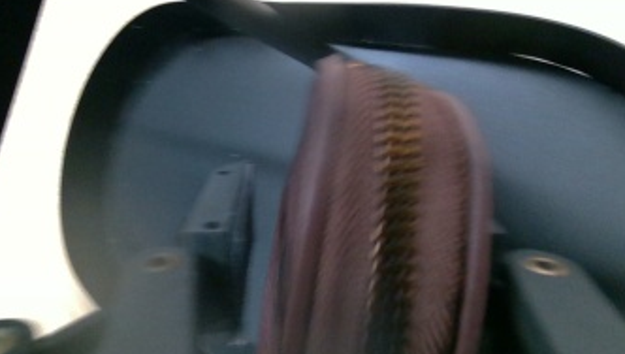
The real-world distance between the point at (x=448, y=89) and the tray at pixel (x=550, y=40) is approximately 3.2cm.
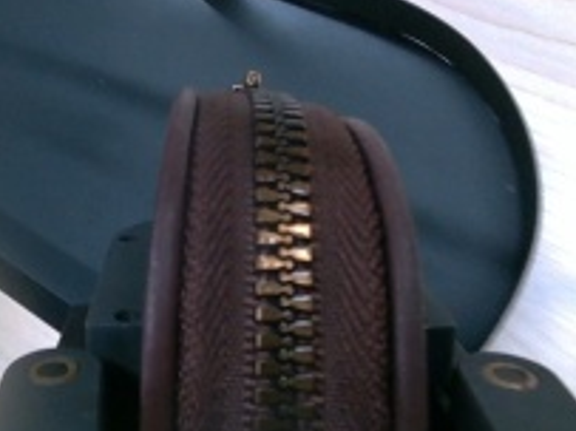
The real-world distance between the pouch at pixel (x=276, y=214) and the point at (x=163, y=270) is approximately 1.5cm.
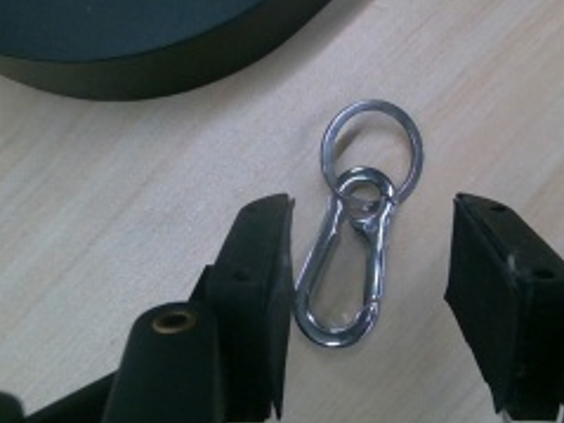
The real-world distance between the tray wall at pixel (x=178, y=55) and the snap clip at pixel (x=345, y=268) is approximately 7.1cm.
